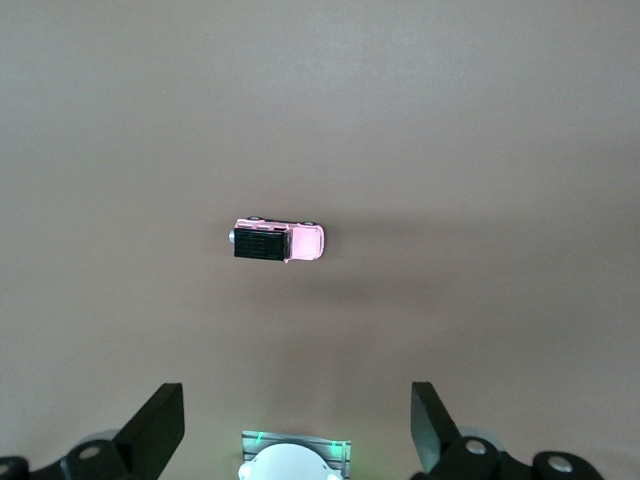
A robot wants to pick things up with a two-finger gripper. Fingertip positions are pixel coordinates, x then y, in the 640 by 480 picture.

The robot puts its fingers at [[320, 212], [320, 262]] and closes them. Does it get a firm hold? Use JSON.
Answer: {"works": false, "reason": "off_balance"}

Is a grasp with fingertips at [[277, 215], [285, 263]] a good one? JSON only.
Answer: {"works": true}

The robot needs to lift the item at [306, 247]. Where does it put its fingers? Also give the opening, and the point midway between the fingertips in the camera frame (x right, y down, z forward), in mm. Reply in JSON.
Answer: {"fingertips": [[276, 266], [277, 209]], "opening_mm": 84, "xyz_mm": [-65, -8, 556]}

